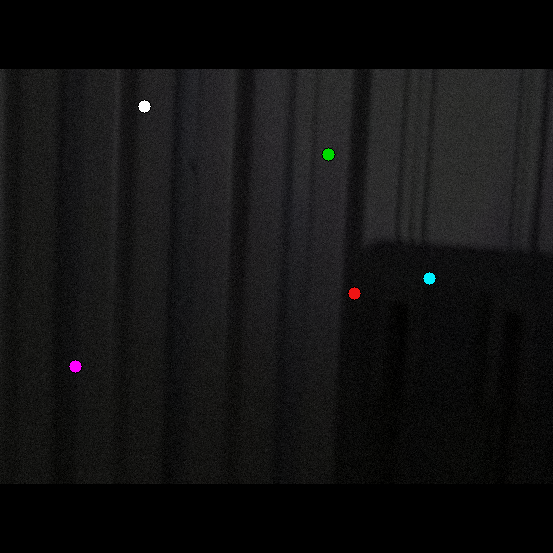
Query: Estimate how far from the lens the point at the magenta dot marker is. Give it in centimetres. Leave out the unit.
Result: 28.1
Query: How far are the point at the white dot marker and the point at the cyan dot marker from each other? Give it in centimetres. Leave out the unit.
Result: 11.4
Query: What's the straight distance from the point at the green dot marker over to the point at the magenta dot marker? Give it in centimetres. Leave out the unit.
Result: 11.6
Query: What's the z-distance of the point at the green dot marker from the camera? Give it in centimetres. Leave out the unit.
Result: 26.3
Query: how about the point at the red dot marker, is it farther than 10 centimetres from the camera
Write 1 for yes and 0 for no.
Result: 1
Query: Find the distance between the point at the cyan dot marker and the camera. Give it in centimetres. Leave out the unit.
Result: 24.9
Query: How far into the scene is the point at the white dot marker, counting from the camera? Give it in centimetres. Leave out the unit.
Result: 27.4
